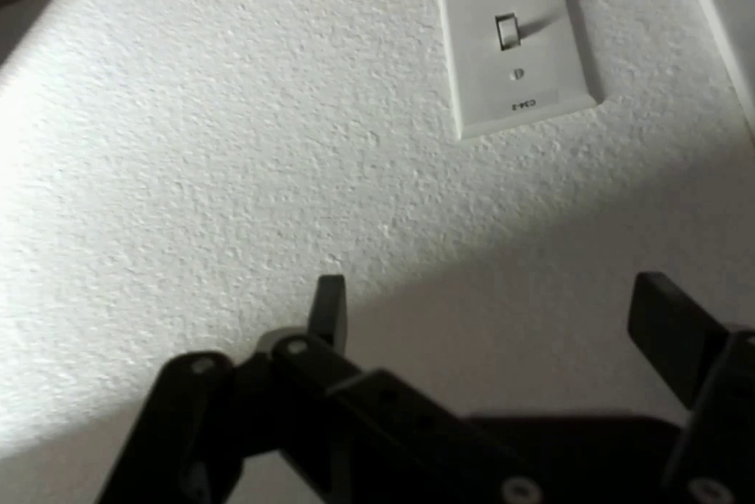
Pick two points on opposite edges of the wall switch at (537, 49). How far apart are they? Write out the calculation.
Physical span ~ 7.6 cm
Edges: (447, 61), (590, 43)
Apparent span = sqrt((590 - 447)**2 + (61 - 43)**2) = 144 px
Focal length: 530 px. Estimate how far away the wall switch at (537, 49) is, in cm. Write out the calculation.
Depth = focal length * physical span / apparent span = 530 * 7.6 / 144 = 28.0 cm
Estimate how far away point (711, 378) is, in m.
0.098
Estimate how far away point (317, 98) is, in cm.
32.8
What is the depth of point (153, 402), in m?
0.096
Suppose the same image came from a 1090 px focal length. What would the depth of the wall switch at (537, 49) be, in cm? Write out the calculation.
Depth = focal length * physical span / apparent span = 1090 * 7.6 / 144 = 57.5 cm
